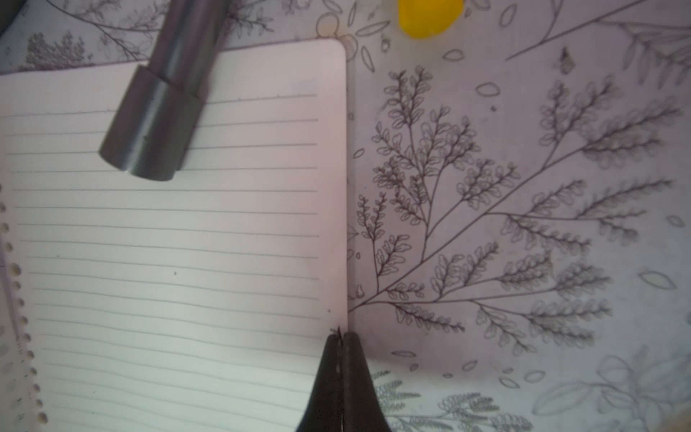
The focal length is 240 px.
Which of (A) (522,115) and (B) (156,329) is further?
(B) (156,329)

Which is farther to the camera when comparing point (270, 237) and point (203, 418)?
point (203, 418)

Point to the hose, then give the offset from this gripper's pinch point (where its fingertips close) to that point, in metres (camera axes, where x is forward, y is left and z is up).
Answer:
(157,112), offset (-0.014, 0.062, 0.083)

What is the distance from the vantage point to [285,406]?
0.361ft

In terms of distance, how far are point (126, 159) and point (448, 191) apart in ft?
0.358

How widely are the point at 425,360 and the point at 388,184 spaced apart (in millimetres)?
63

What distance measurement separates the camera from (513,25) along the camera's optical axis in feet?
0.239

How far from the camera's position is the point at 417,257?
0.283ft

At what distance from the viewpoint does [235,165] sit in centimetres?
9.3

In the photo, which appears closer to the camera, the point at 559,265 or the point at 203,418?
the point at 559,265

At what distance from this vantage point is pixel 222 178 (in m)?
0.095

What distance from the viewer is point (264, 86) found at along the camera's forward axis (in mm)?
87

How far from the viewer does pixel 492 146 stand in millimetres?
78

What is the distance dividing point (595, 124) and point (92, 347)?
227mm

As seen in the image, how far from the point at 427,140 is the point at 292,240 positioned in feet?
0.194

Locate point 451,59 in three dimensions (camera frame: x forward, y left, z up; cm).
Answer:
(7.6, -3.5, 4.6)

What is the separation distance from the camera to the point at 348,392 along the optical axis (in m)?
0.067

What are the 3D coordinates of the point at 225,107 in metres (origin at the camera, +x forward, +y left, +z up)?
(0.090, 0.043, 0.037)

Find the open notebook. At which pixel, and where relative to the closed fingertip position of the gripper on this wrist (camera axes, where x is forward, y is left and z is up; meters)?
(168,261), offset (0.012, 0.078, 0.031)
